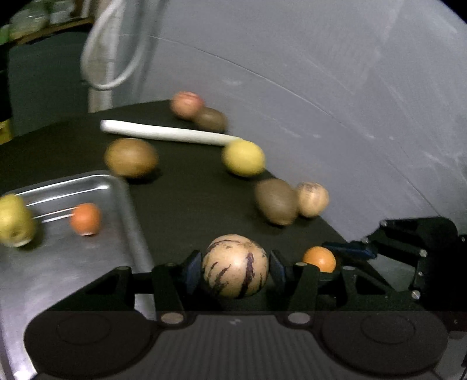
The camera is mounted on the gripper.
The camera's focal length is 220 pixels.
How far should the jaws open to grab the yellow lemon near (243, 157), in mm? 69 mm
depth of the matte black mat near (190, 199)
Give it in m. 0.282 m
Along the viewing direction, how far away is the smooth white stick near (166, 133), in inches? 13.3 in
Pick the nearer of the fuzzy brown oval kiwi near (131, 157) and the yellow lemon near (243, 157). the fuzzy brown oval kiwi
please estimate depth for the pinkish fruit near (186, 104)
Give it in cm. 39.1 cm
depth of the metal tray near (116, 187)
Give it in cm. 23.7 cm
